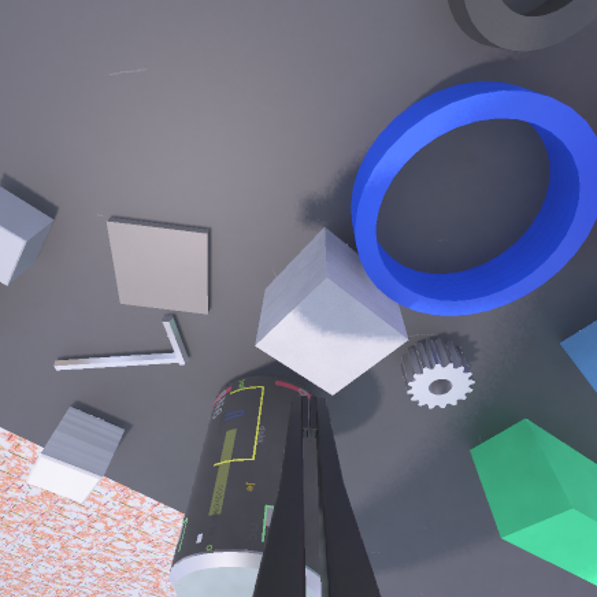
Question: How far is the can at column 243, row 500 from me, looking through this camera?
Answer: 179 mm

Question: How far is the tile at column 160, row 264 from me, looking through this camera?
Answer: 203 mm

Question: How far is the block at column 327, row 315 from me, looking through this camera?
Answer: 166 mm

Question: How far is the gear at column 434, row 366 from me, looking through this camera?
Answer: 213 mm

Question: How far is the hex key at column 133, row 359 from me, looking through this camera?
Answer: 240 mm

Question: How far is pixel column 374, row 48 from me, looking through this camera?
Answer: 155 mm

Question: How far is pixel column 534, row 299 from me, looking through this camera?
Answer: 214 mm

